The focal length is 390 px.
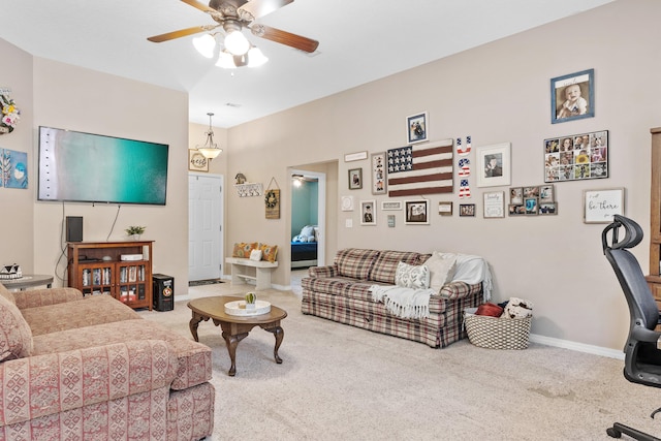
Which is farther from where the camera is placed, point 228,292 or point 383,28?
point 228,292

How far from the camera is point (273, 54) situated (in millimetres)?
4426

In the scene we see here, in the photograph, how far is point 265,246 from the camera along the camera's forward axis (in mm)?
6891

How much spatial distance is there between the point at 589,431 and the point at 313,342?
226 cm

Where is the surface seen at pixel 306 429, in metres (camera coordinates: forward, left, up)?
(2.19, 0.13, -1.16)

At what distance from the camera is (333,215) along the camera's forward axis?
23.8 feet

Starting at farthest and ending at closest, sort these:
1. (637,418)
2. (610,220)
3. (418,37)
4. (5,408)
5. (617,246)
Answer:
(418,37) > (610,220) > (637,418) > (617,246) > (5,408)

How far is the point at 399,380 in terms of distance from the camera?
2.87m

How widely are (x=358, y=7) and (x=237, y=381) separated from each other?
3.22 meters

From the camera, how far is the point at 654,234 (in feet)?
10.0

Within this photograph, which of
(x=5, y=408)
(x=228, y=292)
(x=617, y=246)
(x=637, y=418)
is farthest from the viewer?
(x=228, y=292)

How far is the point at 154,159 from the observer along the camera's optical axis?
17.9 feet

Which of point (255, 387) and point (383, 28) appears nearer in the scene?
point (255, 387)

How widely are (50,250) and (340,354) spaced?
3682mm

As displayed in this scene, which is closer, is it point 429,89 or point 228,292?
point 429,89

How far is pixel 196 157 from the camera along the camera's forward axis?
753cm

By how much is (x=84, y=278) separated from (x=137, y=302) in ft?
2.28

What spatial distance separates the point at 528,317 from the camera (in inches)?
141

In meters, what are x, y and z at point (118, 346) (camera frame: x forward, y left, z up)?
(1.80, 0.97, -0.57)

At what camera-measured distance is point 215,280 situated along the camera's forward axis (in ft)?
24.7

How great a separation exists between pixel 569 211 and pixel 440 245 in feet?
4.50

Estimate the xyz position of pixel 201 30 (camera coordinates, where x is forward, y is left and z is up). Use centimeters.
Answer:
(290, 95, 140)

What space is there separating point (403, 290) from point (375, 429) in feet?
6.04
